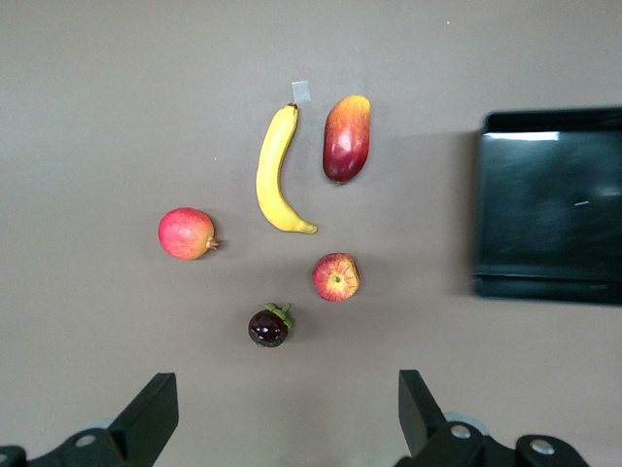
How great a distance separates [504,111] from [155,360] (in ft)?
2.22

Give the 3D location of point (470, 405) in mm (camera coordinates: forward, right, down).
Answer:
(632, 265, 283)

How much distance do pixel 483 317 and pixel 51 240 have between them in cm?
70.7

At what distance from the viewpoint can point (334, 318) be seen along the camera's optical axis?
0.61 m

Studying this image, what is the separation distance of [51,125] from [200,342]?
40.9 cm

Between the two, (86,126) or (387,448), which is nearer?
(86,126)

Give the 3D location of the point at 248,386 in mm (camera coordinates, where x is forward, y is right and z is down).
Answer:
(639, -112, 253)

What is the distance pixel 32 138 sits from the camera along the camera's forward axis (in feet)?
1.88

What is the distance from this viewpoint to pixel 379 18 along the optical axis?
527 mm

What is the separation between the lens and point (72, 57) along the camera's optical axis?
54.8 centimetres

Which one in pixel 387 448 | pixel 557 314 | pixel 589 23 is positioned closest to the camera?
pixel 589 23

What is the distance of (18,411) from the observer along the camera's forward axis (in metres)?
0.66

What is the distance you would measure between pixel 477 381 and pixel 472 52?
51.4cm

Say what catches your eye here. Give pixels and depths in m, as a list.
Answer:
- yellow banana (274, 171): 0.541 m
- small red-yellow apple (337, 276): 0.535 m
- small tape scrap (299, 91): 0.548 m

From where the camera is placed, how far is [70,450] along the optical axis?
0.10 m

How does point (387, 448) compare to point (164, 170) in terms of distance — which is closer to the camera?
point (164, 170)

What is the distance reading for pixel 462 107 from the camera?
1.787 ft

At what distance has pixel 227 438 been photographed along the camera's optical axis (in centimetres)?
65.9
